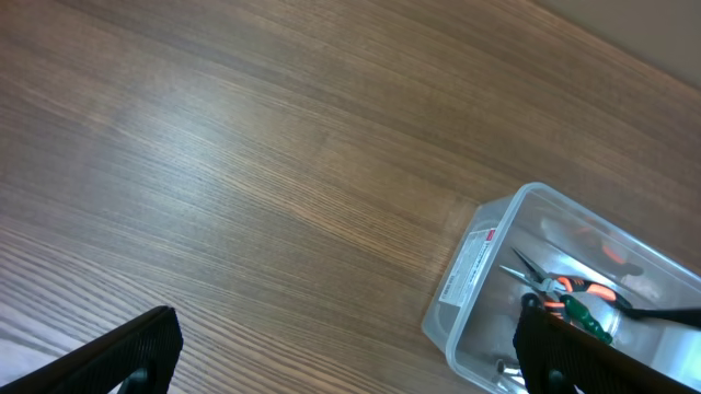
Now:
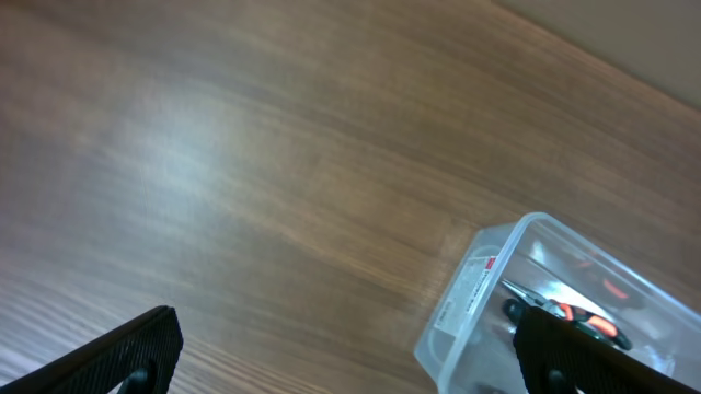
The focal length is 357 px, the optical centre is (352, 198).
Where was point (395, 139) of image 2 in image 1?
[401, 118]
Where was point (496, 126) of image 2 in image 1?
[499, 106]
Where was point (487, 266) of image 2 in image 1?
[488, 238]
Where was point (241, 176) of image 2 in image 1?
[250, 154]
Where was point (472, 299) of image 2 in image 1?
[474, 270]
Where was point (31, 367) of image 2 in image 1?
[53, 335]
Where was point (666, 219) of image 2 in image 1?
[665, 198]
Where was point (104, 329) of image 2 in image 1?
[120, 301]
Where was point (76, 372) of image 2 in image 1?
on the gripper
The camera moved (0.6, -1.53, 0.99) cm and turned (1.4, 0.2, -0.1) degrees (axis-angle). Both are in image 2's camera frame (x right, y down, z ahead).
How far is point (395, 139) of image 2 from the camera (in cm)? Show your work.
Same point in image 1: (401, 118)
Lens distortion: small
With the camera's turn undone = (401, 118) rotated by (-1.4, -0.2, 0.1) degrees = (400, 127)
Parallax in y = 127 - 139 = -12 px
Pixels from centre = 127 - 198 = -71 px
Depth = (focal length × move down - pixels from centre × move ahead) / parallax = (357 × (-1.53) - (-71) × 0.99) / (-12) = (-546.21 - (-70.29)) / (-12) = -475.92 / (-12) = 39.7 cm
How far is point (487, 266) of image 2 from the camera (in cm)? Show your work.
Same point in image 1: (488, 238)
Lens distortion: small
With the camera's turn undone = (488, 238) rotated by (-1.4, -0.2, 0.1) degrees = (487, 247)
Parallax in y = 247 - 266 = -19 px
Pixels from centre = 247 - 198 = 49 px
Depth = (focal length × move down - pixels from centre × move ahead) / parallax = (357 × (-1.53) - 49 × 0.99) / (-19) = (-546.21 - 48.51) / (-19) = -594.72 / (-19) = 31.3 cm
